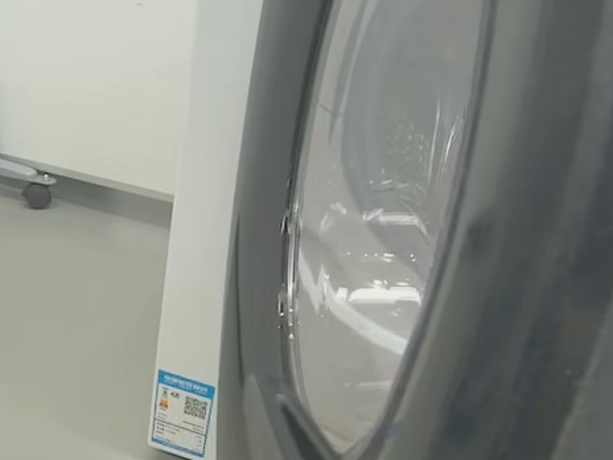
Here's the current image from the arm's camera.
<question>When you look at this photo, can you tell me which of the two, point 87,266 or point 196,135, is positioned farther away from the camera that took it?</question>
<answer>Point 87,266.</answer>
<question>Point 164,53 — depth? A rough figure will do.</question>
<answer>About 1.08 m.</answer>
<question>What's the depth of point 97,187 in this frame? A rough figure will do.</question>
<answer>About 1.28 m.</answer>
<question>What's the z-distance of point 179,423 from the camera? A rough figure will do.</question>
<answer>About 0.68 m.</answer>
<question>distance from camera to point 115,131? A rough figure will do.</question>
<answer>About 1.15 m.</answer>
